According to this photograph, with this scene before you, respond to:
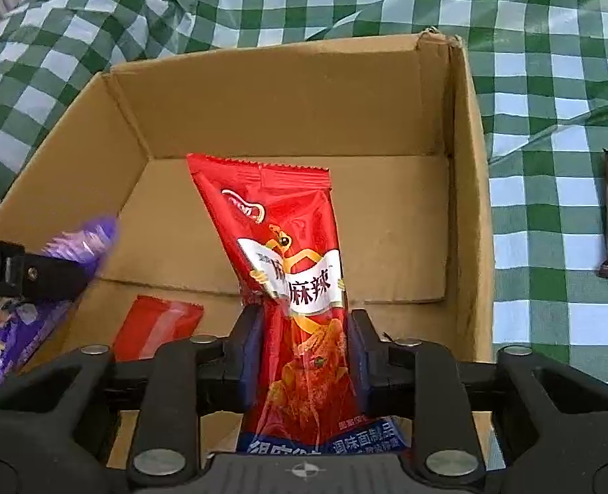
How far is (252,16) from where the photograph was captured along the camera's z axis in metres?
0.556

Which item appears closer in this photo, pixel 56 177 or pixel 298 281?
pixel 298 281

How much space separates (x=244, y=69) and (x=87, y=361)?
11.50 inches

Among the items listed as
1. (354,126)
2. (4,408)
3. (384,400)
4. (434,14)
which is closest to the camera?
(4,408)

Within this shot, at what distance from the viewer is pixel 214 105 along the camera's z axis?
1.211 feet

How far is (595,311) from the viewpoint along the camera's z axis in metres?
0.280

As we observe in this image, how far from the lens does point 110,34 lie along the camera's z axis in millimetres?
468

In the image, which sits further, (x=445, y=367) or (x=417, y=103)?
(x=417, y=103)

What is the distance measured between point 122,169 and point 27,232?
0.116 metres

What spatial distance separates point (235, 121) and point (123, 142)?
99 millimetres

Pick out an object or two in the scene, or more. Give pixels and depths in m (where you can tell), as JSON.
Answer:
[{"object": "cardboard box", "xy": [471, 184]}, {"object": "red snack packet", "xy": [285, 236], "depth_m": 0.143}]

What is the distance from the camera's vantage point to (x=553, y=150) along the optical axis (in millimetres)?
367

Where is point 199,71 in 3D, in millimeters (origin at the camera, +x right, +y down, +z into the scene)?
(-78, -129, 347)

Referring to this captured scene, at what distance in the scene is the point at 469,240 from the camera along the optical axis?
217mm

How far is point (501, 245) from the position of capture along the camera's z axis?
0.331 meters

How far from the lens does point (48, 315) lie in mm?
196

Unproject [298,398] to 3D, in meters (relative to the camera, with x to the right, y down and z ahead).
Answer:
(-0.001, 0.038, 0.121)

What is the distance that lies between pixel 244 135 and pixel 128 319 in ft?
0.557
